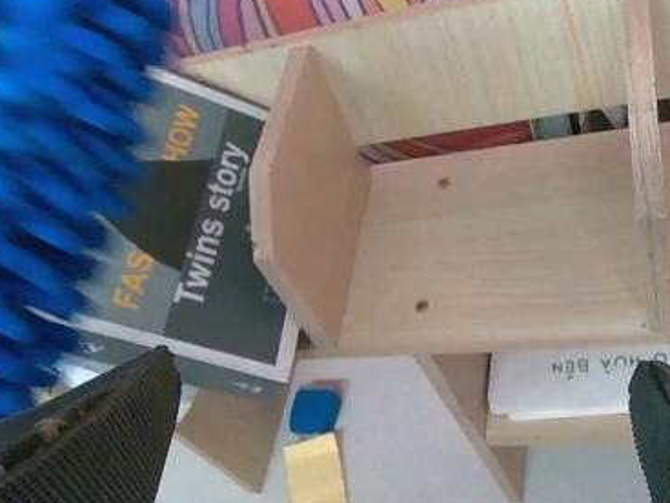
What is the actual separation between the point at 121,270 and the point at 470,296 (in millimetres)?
187

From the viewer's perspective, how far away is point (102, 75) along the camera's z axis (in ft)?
0.712

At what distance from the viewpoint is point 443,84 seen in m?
0.421

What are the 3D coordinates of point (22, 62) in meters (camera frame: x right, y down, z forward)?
(-0.085, -0.052, 0.210)

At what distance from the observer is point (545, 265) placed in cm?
39.2

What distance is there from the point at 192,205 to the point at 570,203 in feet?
0.712

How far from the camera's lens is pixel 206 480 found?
2.328ft

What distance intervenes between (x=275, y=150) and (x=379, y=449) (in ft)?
1.208

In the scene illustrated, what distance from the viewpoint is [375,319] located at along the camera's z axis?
419 millimetres

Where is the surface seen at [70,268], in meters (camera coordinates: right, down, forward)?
(-0.076, 0.005, 0.218)

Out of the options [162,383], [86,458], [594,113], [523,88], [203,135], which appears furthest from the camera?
[594,113]

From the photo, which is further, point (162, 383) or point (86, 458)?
point (162, 383)

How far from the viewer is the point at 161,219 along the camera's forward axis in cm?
40.5

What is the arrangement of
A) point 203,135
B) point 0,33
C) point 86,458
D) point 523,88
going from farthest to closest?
point 203,135 → point 523,88 → point 0,33 → point 86,458

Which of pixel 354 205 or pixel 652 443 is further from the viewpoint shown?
pixel 354 205

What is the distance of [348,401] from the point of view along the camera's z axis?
69.6 cm

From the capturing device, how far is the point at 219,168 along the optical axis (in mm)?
434

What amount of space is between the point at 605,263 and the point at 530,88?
11.0cm

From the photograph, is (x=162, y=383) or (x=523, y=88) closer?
(x=162, y=383)

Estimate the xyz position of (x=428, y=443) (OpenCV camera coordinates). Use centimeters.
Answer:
(8.4, 17.1, 63.1)

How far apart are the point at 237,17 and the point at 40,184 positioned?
573 millimetres

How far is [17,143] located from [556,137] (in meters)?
0.377

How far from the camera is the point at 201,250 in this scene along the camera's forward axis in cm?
40.5
